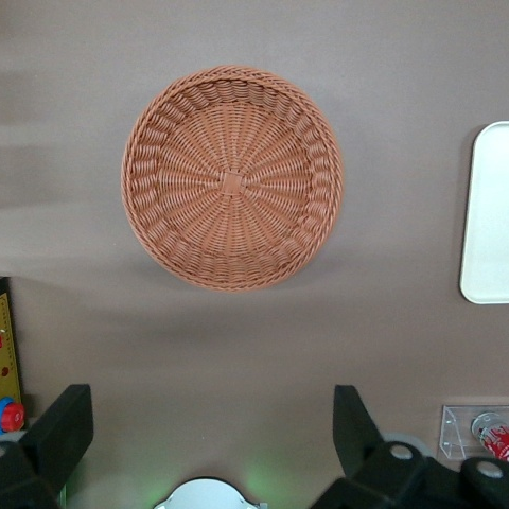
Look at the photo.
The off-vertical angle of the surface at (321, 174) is 32 deg.
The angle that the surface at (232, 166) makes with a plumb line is 88 deg.
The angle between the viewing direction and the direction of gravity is 12 deg.
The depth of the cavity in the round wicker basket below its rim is 5cm.
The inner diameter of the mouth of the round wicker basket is 28cm.
